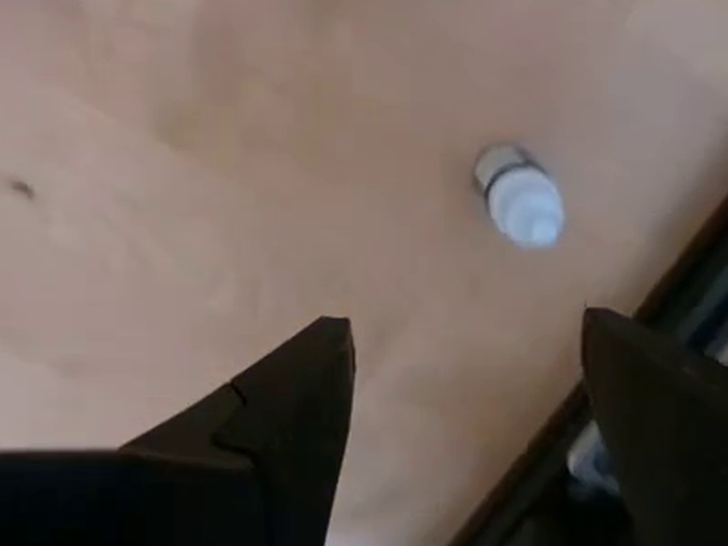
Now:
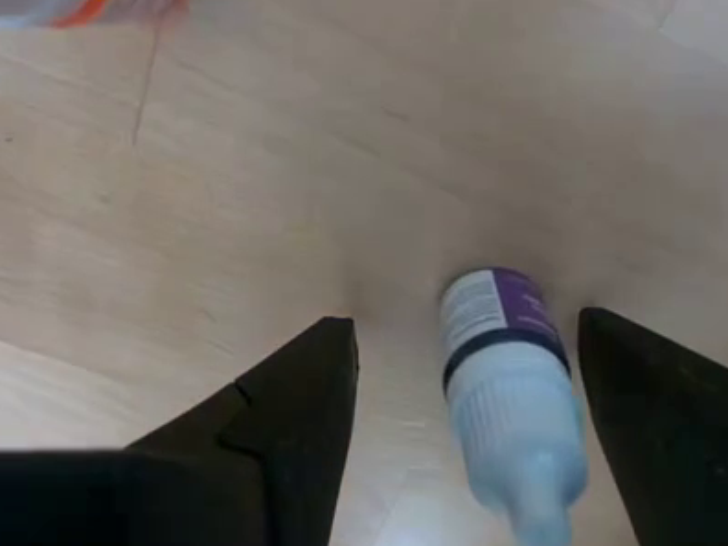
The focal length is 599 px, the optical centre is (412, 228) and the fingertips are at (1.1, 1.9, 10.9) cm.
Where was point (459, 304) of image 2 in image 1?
[496, 154]
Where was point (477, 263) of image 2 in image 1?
[503, 139]
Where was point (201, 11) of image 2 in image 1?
out of view
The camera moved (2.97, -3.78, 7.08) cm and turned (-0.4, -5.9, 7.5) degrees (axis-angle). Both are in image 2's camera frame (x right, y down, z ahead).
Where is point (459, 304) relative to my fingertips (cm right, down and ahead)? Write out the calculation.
In image 1: (496, 154)
Lens distortion: small
Corrected for the turn = (496, 154) rotated by (0.4, 5.9, -7.5) degrees = (549, 134)
Shift in y = 134 - 304 = -170 px
Pixels from centre = 134 - 228 = -94 px
Depth = (focal length · move down - pixels from centre · move ahead) / shift = (599 · (-3.78) - (-94) · 7.08) / (-170) = (-2264.22 - (-665.52)) / (-170) = -1598.7 / (-170) = 9.4 cm
Right of the camera = (x - centre x) · depth / focal length = (459 - 412) · 9.4 / 599 = 0.7 cm
Down from the camera = (y - centre y) · depth / focal length = (304 - 228) · 9.4 / 599 = 1.2 cm
Offset = (right, down, depth) - fingertips = (0.7, 1.2, 9.4) - (1.1, 1.9, 10.9) = (-0.4, -0.7, -1.5) cm
Would the fingertips close on that exact spot? maybe
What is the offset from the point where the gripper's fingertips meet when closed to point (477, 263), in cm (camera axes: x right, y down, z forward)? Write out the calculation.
In image 1: (503, 139)
Lens distortion: small
Corrected for the turn = (503, 139) rotated by (0.4, 5.9, -7.5) degrees = (554, 117)
Shift in y = 117 - 263 = -146 px
Pixels from centre = 117 - 228 = -111 px
Depth = (focal length · move down - pixels from centre · move ahead) / shift = (599 · (-3.78) - (-111) · 7.08) / (-146) = (-2264.22 - (-785.88)) / (-146) = -1478.34 / (-146) = 10.1 cm
Right of the camera = (x - centre x) · depth / focal length = (477 - 412) · 10.1 / 599 = 1.1 cm
Down from the camera = (y - centre y) · depth / focal length = (263 - 228) · 10.1 / 599 = 0.6 cm
Offset = (right, down, depth) - fingertips = (1.1, 0.6, 10.1) - (1.1, 1.9, 10.9) = (0.0, -1.3, -0.8) cm
Would the fingertips close on that exact spot? maybe
